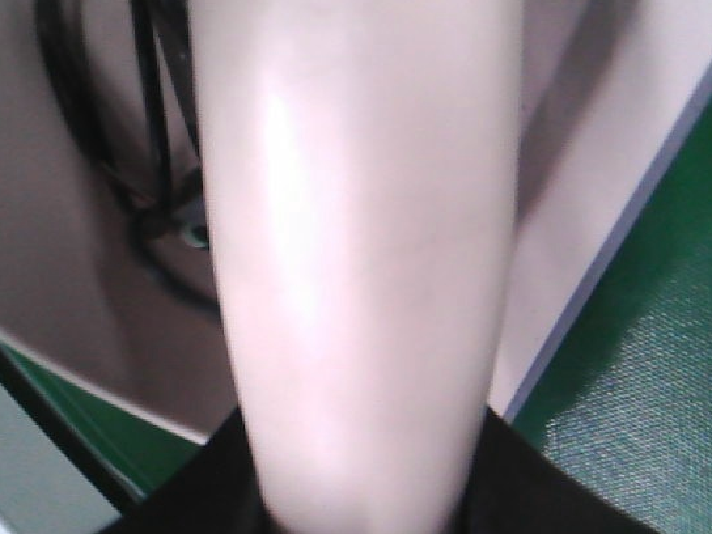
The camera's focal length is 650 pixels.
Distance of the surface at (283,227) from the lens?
Its depth is about 7.6 centimetres.

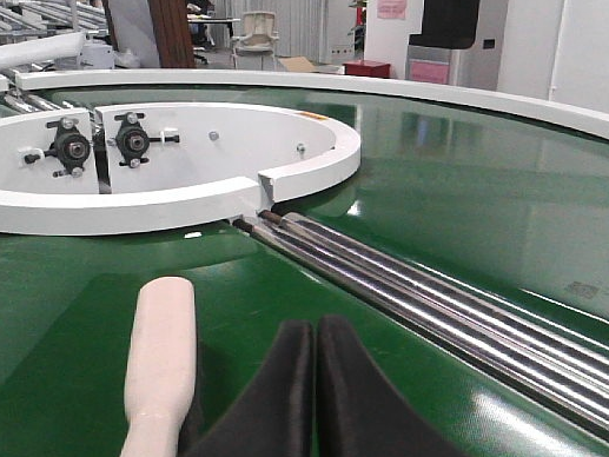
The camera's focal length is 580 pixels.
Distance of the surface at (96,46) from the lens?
Its depth is about 194.7 centimetres.

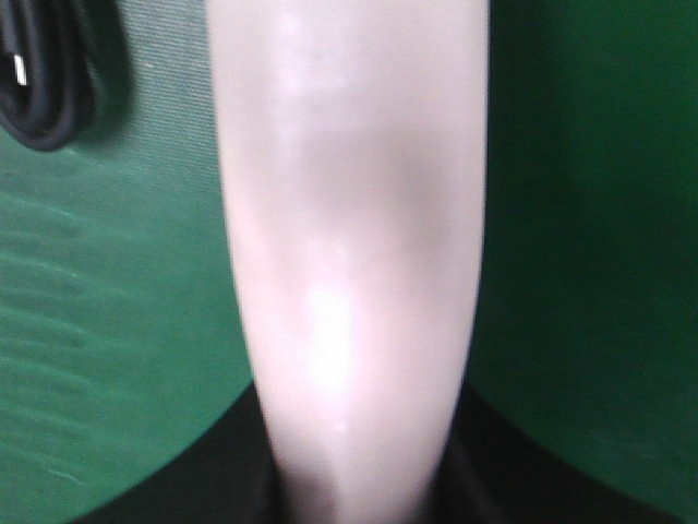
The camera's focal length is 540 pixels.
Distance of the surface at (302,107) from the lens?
Its depth is about 7.0 centimetres.

